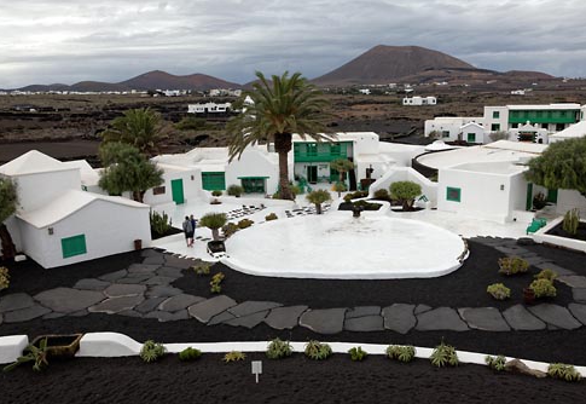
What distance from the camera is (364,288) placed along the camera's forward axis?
50.6 feet

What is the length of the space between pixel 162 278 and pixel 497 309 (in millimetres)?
11280

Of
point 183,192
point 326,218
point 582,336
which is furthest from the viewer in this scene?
point 183,192

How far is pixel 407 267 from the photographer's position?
16.8 m

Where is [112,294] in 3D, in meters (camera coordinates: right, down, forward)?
(-5.87, 3.01, 15.79)

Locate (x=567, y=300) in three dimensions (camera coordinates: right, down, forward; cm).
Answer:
(829, 298, 1364)

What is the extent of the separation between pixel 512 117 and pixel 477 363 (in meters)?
62.5

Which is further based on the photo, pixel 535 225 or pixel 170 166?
pixel 170 166

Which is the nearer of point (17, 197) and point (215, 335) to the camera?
point (215, 335)

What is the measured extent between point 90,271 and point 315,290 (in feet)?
28.9

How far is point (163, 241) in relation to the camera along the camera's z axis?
21770 millimetres

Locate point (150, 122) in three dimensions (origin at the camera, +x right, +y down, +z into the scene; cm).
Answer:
(-1012, -567, 3385)

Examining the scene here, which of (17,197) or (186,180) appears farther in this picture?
(186,180)

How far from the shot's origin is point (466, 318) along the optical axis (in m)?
12.8

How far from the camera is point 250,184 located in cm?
3263

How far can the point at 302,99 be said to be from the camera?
29352 millimetres

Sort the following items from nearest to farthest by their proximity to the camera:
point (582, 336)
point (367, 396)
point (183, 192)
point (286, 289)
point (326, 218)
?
point (367, 396)
point (582, 336)
point (286, 289)
point (326, 218)
point (183, 192)

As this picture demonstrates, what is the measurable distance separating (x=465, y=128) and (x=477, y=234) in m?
41.7

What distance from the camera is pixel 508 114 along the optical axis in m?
64.4

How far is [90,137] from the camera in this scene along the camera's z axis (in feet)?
233

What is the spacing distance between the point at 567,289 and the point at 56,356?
576 inches

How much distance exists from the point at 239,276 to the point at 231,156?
13.7 m

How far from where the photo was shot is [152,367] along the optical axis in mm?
11009
